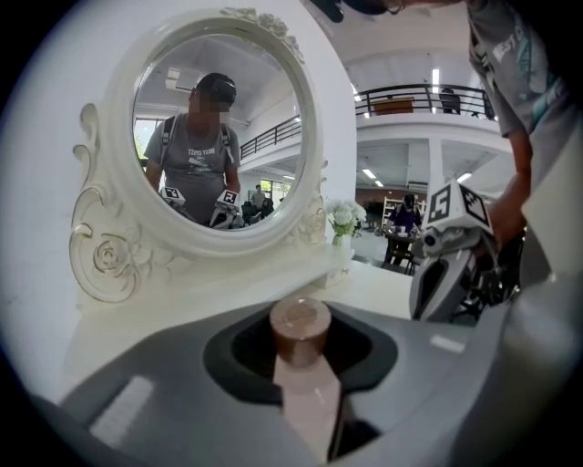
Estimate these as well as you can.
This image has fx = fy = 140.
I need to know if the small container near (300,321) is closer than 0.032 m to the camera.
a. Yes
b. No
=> b. No
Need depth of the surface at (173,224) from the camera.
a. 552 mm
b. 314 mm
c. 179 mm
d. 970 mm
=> c. 179 mm
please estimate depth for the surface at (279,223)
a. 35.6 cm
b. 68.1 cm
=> a. 35.6 cm
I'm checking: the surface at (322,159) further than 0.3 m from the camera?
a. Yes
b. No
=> a. Yes
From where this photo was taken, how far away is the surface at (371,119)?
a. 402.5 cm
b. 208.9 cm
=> b. 208.9 cm
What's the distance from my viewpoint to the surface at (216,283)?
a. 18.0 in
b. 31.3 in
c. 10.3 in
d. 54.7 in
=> c. 10.3 in
